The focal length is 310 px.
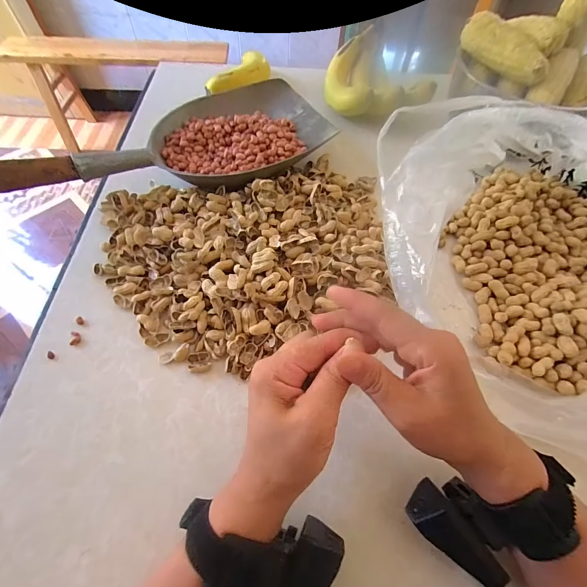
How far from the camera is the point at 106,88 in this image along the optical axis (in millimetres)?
1408

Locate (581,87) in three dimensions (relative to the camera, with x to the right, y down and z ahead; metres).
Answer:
(0.400, -0.286, 0.431)

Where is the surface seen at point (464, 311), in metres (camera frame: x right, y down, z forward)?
(0.189, 0.020, 0.345)

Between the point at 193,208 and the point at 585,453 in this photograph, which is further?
the point at 193,208

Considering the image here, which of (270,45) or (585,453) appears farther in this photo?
(270,45)

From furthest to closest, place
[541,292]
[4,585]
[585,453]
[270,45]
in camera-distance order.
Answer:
[270,45], [541,292], [585,453], [4,585]

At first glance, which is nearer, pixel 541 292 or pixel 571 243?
pixel 541 292

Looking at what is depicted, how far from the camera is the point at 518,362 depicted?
309 mm

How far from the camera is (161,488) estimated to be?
0.829ft

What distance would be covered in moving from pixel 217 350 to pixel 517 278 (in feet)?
1.094

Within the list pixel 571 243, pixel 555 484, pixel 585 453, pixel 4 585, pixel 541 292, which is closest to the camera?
pixel 555 484

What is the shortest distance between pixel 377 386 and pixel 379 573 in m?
0.156

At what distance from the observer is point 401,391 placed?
7.47 inches

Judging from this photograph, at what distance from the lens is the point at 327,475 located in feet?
0.856

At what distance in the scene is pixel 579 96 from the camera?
17.14 inches

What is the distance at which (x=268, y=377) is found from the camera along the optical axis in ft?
0.655

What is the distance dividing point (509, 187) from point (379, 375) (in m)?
0.385

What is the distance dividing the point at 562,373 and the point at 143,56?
4.944 feet

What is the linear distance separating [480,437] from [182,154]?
0.443 meters

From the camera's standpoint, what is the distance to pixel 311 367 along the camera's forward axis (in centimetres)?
20.6

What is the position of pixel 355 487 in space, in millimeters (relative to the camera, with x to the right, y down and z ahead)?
(52, 162, 259)

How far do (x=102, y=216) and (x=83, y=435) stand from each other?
0.837 feet

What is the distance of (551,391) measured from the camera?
296 mm
